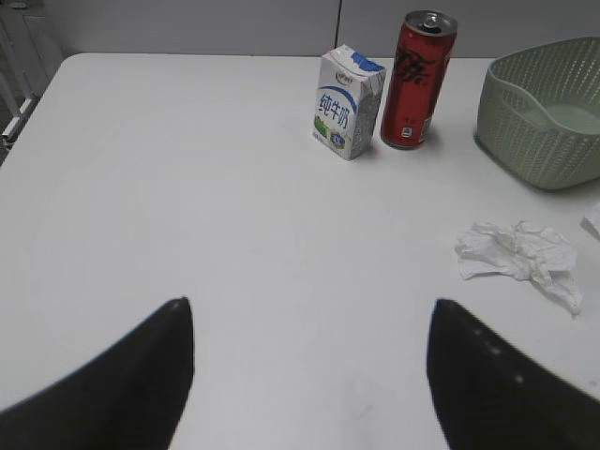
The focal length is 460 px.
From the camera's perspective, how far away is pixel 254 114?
571mm

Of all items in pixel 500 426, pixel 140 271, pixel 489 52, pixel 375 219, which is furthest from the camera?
pixel 489 52

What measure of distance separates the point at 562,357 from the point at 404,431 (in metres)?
0.14

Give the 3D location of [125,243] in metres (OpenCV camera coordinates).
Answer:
(-0.159, 0.030, 0.420)

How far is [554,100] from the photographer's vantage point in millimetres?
597

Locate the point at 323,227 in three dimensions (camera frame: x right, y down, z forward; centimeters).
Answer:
(2.3, 1.7, 44.5)

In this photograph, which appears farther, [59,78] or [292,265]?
[59,78]

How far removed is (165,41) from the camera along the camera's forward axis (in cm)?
65.8

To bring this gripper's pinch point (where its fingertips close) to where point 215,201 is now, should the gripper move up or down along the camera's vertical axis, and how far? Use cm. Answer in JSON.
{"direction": "up", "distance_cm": 4.1}

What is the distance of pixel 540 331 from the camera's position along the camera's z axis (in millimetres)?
379

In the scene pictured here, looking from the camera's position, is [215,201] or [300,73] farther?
[300,73]

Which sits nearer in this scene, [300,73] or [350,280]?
[350,280]

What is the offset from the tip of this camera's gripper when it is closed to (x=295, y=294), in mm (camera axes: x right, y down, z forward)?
(-6, 40, 269)

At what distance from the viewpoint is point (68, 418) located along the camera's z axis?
68mm

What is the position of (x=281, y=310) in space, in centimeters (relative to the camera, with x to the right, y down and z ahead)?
(-1.5, 8.3, 37.8)

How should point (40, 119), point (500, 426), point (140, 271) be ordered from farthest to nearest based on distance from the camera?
1. point (40, 119)
2. point (140, 271)
3. point (500, 426)

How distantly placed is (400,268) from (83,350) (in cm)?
26.5

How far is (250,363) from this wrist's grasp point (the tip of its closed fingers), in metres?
0.24

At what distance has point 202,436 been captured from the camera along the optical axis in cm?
30.9

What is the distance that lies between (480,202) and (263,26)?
38.6 centimetres

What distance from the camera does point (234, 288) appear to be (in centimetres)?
39.1

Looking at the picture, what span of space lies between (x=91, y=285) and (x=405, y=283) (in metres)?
0.27

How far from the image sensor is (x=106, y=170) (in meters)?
0.49

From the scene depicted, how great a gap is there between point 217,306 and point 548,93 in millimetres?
491

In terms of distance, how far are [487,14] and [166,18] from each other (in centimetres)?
45.4

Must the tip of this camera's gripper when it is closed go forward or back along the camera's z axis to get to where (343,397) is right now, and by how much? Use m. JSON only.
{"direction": "forward", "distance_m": 0.211}

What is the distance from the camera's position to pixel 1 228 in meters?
0.43
